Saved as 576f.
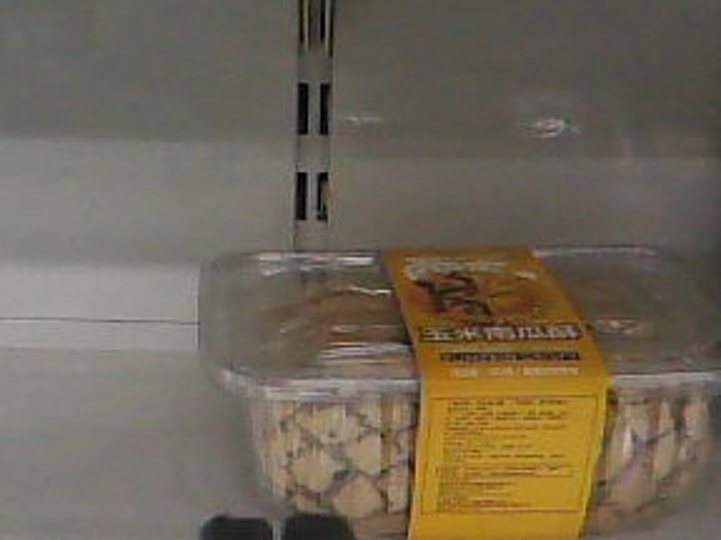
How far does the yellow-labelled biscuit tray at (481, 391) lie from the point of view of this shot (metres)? 0.483 meters
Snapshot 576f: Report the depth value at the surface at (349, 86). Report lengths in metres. 0.664 meters
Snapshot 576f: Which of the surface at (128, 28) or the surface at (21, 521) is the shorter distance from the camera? the surface at (21, 521)
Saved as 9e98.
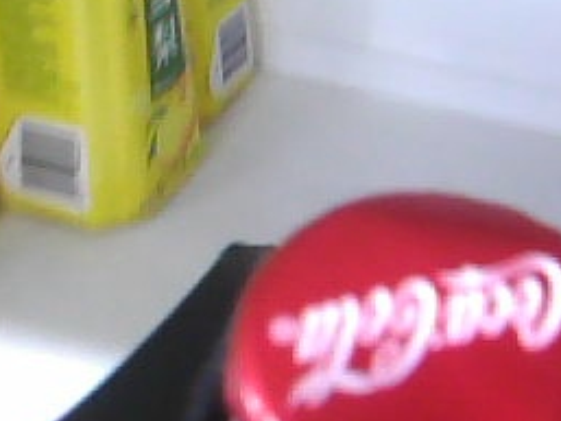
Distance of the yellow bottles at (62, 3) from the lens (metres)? 0.346 meters
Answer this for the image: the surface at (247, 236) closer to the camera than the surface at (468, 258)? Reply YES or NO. NO
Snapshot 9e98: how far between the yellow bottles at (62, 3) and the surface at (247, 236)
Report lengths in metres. 0.108 meters
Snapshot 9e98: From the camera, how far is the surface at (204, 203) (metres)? 0.416 meters
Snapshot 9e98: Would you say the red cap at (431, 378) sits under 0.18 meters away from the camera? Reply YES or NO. YES
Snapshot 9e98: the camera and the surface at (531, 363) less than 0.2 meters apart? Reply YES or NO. YES
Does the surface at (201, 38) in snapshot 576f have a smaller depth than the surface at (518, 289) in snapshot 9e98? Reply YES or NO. NO
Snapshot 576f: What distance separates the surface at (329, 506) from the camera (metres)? 0.521 meters
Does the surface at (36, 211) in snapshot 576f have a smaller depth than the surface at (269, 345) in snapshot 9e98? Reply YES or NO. NO
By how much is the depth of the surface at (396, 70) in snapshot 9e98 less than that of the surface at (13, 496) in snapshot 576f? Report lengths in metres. 0.106 meters
